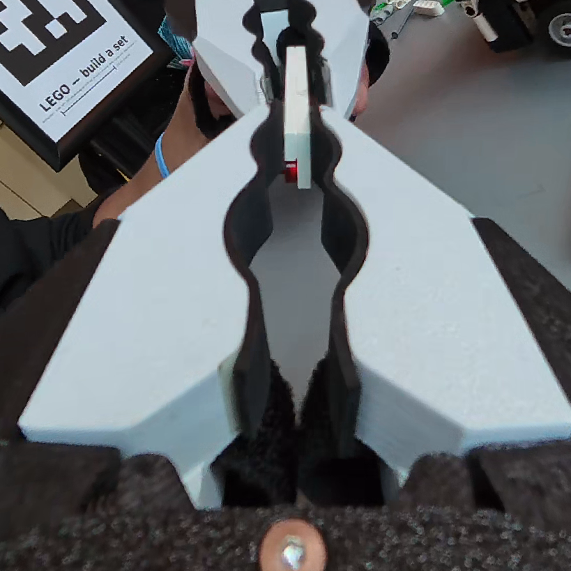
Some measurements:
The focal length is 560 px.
* **how much farther the spot at 284,240 is than the spot at 339,343:** 25.0 cm.
* **measured depth of the spot at 394,380:** 7.2 cm.
* **nearer of the spot at 567,10 and the spot at 570,482:** The spot at 570,482.
* **larger camera distance the spot at 122,355 or the spot at 238,95:** The spot at 238,95.
